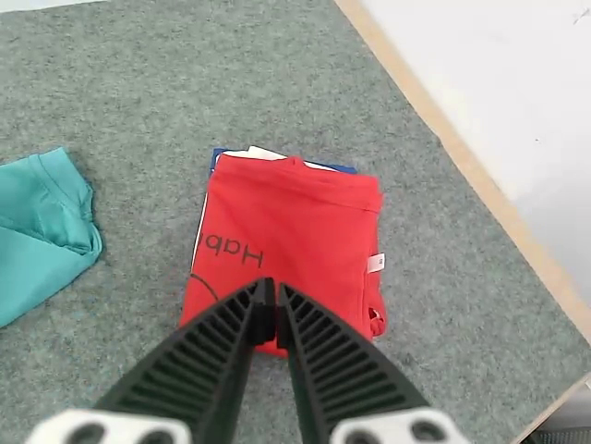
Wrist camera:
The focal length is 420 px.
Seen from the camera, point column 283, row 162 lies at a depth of 0.367 m.
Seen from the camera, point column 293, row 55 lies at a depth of 0.515 m.
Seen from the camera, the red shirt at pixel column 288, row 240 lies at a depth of 0.349 m.
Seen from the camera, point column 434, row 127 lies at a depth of 0.529 m.
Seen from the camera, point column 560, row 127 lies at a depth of 0.437 m.
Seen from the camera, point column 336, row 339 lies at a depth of 0.103 m.
